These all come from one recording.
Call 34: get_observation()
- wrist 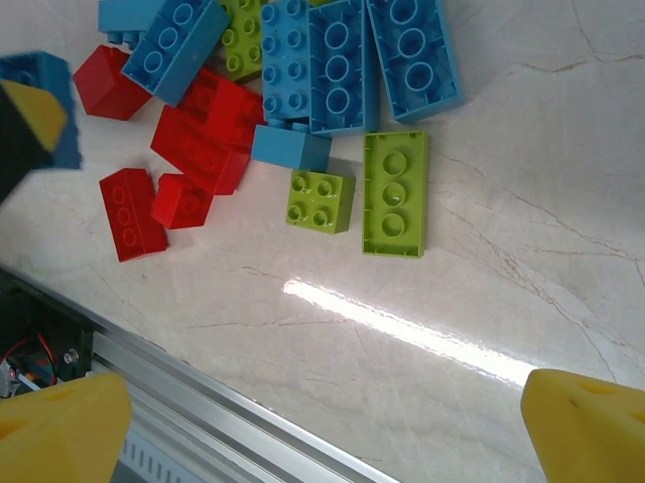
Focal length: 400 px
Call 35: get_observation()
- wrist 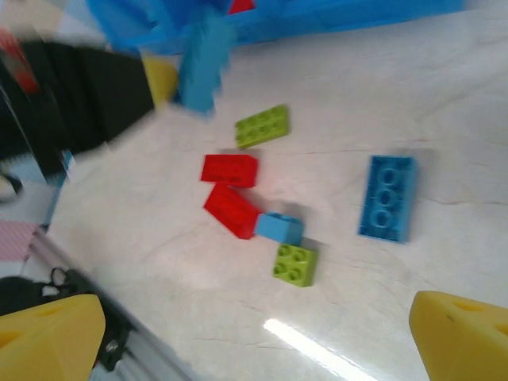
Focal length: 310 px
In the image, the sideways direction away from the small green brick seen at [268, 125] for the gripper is left.
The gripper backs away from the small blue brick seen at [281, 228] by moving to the left.
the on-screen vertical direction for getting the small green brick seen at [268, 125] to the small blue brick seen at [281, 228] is down
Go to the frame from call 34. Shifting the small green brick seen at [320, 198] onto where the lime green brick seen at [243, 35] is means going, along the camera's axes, 4.7 cm left, 10.1 cm up and 2.1 cm forward.
